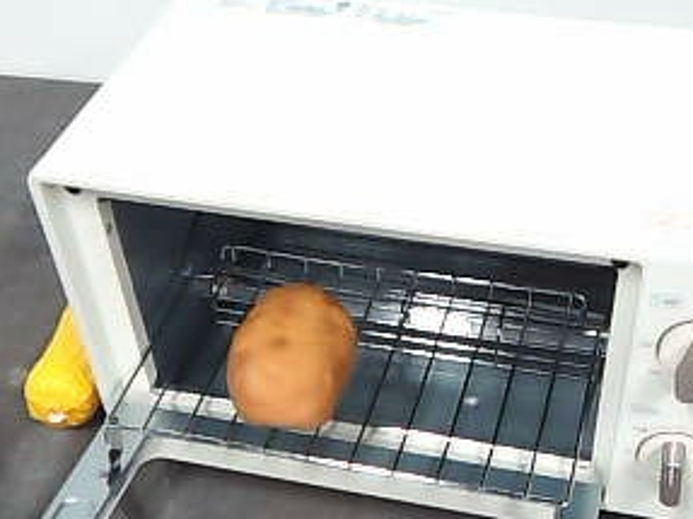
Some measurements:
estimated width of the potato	6.3 centimeters
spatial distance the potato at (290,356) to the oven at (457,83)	17.0 centimeters
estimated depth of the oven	56.8 centimeters
